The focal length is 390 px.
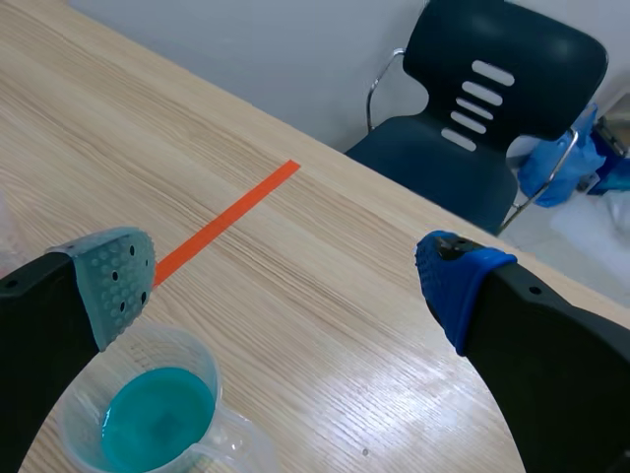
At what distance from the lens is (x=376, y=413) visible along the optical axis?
335 mm

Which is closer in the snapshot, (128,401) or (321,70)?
(128,401)

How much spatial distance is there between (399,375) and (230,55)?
0.87 metres

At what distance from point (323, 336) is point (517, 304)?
30.7 centimetres

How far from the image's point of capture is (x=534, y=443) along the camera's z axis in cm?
7.8

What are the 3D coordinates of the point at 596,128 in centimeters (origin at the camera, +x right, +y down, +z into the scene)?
(129.4, -49.8, 179.0)

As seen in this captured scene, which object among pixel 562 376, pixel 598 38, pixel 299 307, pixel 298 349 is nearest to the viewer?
pixel 562 376

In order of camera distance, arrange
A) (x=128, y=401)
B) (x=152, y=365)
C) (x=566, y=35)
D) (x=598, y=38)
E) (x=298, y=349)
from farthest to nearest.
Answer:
(x=598, y=38), (x=566, y=35), (x=298, y=349), (x=152, y=365), (x=128, y=401)

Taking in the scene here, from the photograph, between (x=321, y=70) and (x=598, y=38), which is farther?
(x=598, y=38)

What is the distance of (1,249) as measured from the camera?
37.2cm

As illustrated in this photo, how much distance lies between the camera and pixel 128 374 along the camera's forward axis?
320 millimetres

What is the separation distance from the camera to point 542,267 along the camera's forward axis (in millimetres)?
474

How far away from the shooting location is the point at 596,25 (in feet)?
3.67

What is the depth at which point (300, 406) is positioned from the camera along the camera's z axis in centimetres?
32.8

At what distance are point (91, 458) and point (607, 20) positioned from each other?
1527mm

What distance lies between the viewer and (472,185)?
3.568 feet

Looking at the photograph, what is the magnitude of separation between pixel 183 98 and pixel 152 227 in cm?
25.1

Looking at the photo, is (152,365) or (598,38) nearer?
(152,365)

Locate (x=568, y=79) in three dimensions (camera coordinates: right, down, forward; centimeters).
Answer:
(56.5, -35.5, 87.0)

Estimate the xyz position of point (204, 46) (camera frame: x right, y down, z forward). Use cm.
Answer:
(-27.6, -44.2, 90.1)

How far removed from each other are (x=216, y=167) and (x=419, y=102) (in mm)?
938

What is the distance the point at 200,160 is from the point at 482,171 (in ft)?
2.95

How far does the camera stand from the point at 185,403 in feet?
0.99
